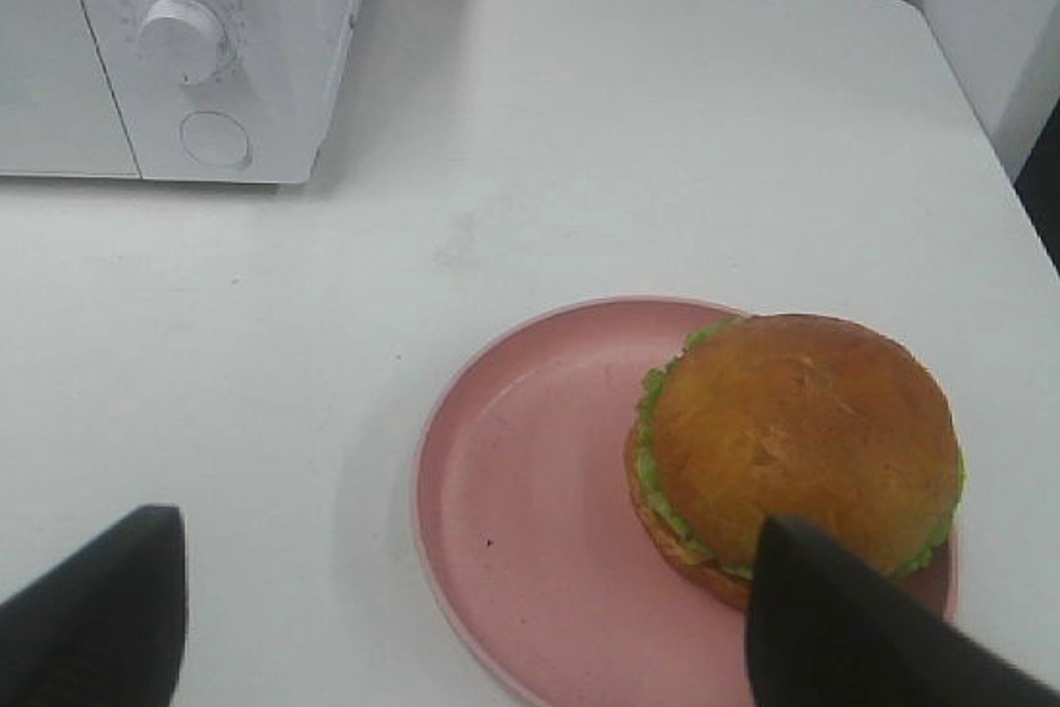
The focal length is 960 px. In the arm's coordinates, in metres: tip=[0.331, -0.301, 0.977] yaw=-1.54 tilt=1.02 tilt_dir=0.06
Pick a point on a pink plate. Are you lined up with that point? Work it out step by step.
Pink plate: pixel (552, 584)
Spot straight below the gripper: below the picture
Gap right in the picture ≈ 0.026 m
Gap up in the picture ≈ 0.103 m
Picture right, in the arm's axes = (cos(yaw), sin(yaw)) = (cos(-1.54), sin(-1.54)) = (0.031, -1.000)
Picture up, in the arm's axes = (-sin(yaw), cos(yaw)) = (1.000, 0.031)
Move = gap right × picture right + gap up × picture up = 0.026 × (0.031, -1.000) + 0.103 × (1.000, 0.031) = (0.104, -0.023) m
New position = tip + move = (0.331, -0.301) + (0.104, -0.023) = (0.435, -0.324) m
Length of the move = √(0.104² + (-0.023)²) = 0.107 m
Lined up (within 0.02 m)? 0.107 ≥ 0.02, so no
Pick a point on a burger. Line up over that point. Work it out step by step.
Burger: pixel (806, 417)
Spot straight below the gripper: below the picture
Gap right in the picture ≈ 0.107 m
Gap up in the picture ≈ 0.122 m
Picture right, in the arm's axes = (cos(yaw), sin(yaw)) = (cos(-1.54), sin(-1.54)) = (0.031, -1.000)
Picture up, in the arm's axes = (-sin(yaw), cos(yaw)) = (1.000, 0.031)
Move = gap right × picture right + gap up × picture up = 0.107 × (0.031, -1.000) + 0.122 × (1.000, 0.031) = (0.125, -0.103) m
New position = tip + move = (0.331, -0.301) + (0.125, -0.103) = (0.456, -0.404) m
Length of the move = √(0.125² + (-0.103)²) = 0.162 m
Lined up already (within 0.02 m)? 0.162 ≥ 0.02, so no
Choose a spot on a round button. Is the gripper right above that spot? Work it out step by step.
Round button: pixel (214, 137)
Spot straight below the gripper: below the picture
Gap right in the picture ≈ -0.140 m
Gap up in the picture ≈ 0.339 m
Picture right, in the arm's axes = (cos(yaw), sin(yaw)) = (cos(-1.54), sin(-1.54)) = (0.031, -1.000)
Picture up, in the arm's axes = (-sin(yaw), cos(yaw)) = (1.000, 0.031)
Move = gap right × picture right + gap up × picture up = -0.140 × (0.031, -1.000) + 0.339 × (1.000, 0.031) = (0.335, 0.151) m
New position = tip + move = (0.331, -0.301) + (0.335, 0.151) = (0.666, -0.150) m
Length of the move = √(0.335² + 0.151²) = 0.367 m
Lined up (within 0.02 m)? 0.367 ≥ 0.02, so no
